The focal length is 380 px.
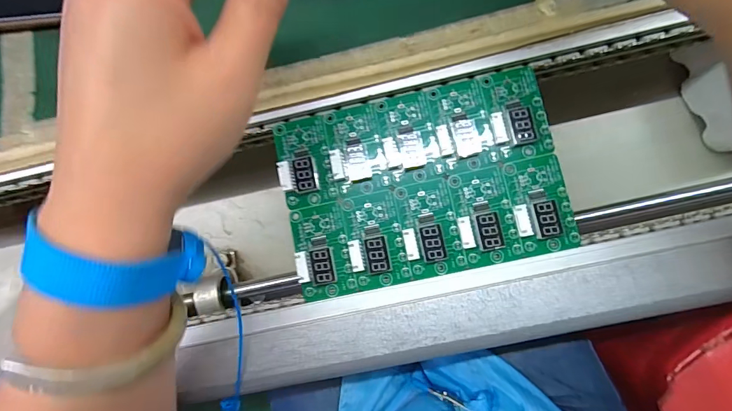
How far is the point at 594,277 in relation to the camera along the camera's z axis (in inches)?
9.02

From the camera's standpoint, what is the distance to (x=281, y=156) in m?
0.264

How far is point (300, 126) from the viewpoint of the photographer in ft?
0.874

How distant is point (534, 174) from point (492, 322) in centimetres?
9.9

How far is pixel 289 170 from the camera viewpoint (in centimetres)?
25.9

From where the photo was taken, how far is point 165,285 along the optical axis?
15.9 centimetres

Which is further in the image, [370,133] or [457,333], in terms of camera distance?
[370,133]

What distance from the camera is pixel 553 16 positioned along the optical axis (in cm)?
24.5

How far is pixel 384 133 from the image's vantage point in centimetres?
26.1

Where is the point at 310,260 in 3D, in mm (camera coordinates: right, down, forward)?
(-36, 36, 249)

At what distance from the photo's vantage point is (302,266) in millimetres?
250

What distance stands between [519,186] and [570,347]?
235 mm

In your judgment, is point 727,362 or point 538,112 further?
point 727,362

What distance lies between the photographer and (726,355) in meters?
0.486

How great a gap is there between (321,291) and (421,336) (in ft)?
0.232

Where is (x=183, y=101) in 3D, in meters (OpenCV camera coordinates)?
(-0.061, -0.035, 0.127)

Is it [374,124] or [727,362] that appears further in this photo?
[727,362]

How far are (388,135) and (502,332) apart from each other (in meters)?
0.145

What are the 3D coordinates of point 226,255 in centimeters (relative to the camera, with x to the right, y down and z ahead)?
(-13.3, 4.7, 36.2)

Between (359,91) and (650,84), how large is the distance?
0.907ft

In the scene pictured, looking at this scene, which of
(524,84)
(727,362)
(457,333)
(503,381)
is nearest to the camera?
(457,333)

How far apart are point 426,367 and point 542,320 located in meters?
0.227

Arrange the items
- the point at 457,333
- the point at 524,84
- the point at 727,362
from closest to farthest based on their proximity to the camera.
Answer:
the point at 457,333 < the point at 524,84 < the point at 727,362
